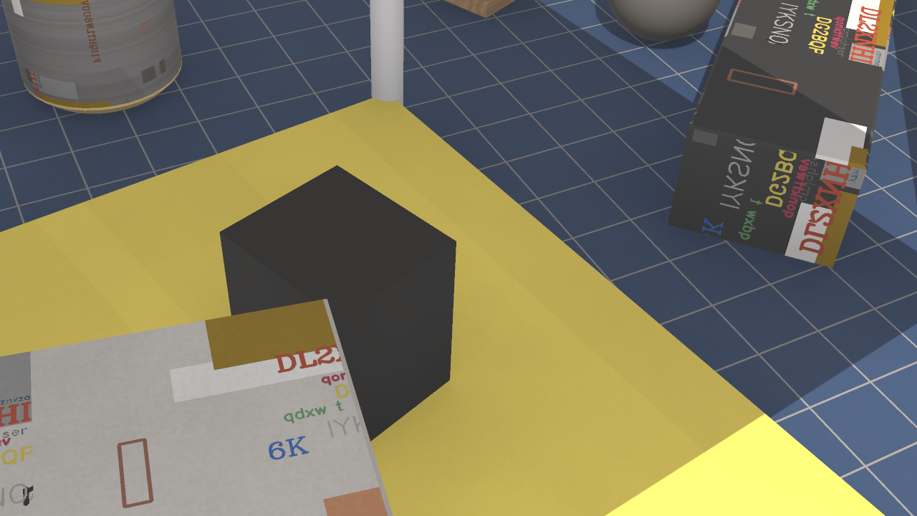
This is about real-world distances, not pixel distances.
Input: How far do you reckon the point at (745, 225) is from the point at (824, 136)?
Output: The distance of the point at (745, 225) from the point at (824, 136) is about 3.4 cm.
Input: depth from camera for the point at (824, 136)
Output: The photo places the point at (824, 136) at a depth of 30.8 cm.
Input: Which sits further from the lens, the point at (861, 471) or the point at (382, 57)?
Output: In terms of distance to the camera, between the point at (382, 57) and the point at (861, 471) the larger belongs to the point at (382, 57).
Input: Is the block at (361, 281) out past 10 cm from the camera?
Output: Yes
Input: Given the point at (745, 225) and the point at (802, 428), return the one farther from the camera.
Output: Out of the point at (745, 225) and the point at (802, 428), the one further from the camera is the point at (745, 225).
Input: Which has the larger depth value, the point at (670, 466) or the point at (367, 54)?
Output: For the point at (670, 466) versus the point at (367, 54), the deeper object is the point at (367, 54).
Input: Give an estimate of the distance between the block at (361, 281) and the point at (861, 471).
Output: The point at (861, 471) lies at a distance from the block at (361, 281) of about 13.2 cm.
